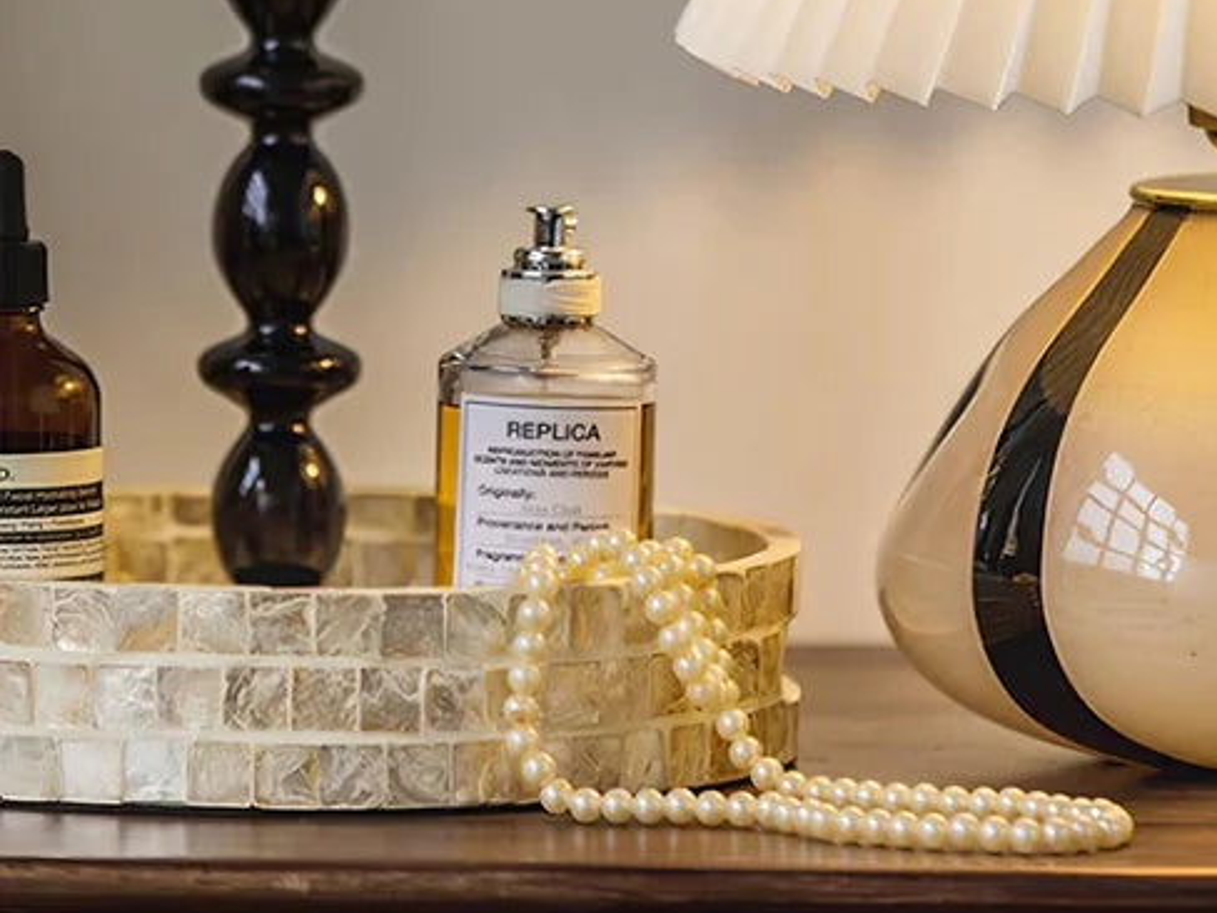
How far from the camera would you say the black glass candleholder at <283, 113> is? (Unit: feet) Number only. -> 4.4
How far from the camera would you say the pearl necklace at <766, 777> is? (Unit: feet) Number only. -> 3.9
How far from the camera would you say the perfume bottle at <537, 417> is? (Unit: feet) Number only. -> 4.0
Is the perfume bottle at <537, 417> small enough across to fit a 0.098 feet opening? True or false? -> false
